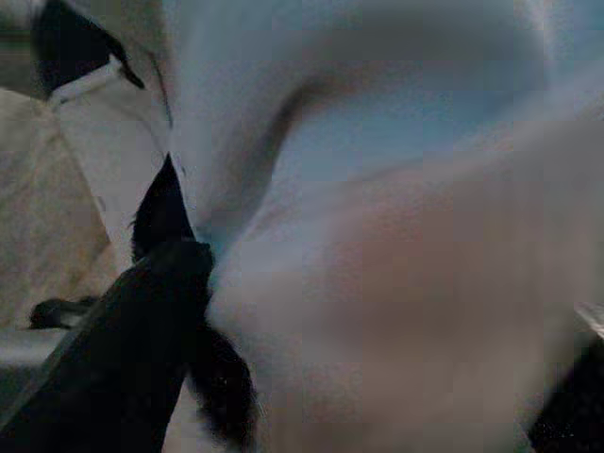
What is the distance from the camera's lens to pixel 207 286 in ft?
0.259

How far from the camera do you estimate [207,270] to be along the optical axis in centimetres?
8.1

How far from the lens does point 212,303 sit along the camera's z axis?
0.077 meters

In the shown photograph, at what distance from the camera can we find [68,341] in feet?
0.211

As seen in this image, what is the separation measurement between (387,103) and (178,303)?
0.053 meters

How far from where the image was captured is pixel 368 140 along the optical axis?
6.4cm

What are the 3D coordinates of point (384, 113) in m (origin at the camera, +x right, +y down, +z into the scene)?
(0.014, -0.018, 0.065)

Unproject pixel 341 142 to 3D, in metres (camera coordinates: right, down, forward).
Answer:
(0.007, -0.013, 0.065)

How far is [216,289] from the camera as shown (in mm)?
77

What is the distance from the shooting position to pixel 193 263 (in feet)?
0.262

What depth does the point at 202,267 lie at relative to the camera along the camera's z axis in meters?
0.081

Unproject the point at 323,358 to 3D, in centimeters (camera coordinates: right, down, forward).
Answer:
(0.4, 2.3, 6.4)

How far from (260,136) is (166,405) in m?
0.051

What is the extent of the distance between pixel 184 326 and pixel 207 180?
0.030 metres

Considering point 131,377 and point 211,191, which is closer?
point 131,377

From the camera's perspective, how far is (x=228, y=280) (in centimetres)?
7.6

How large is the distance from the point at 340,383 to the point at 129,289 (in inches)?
1.63

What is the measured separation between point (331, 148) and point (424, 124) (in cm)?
1.6

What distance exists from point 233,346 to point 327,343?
26mm

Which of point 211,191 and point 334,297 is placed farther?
point 211,191
